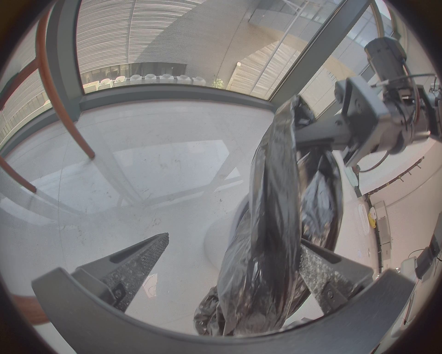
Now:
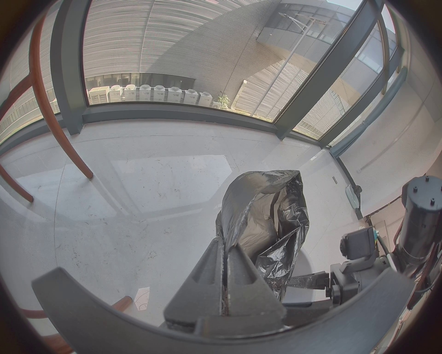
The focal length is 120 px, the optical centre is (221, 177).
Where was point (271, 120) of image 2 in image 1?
[267, 98]
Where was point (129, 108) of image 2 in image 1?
[126, 90]
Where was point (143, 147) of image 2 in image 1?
[142, 125]
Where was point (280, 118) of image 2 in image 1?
[275, 95]
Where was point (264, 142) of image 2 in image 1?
[260, 118]
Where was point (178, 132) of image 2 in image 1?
[175, 109]
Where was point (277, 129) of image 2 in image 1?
[273, 106]
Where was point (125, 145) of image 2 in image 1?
[124, 124]
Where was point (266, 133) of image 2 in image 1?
[262, 110]
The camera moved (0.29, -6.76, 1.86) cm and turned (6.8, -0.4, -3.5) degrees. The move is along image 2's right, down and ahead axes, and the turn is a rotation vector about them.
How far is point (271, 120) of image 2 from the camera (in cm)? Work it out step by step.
Match in image 1: (267, 98)
Lens distortion: too large to triangulate
Depth by eye ~ 101.7 cm
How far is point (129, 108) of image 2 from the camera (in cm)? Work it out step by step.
Match in image 1: (126, 90)
Lens distortion: too large to triangulate
Depth by eye ~ 44.8 cm
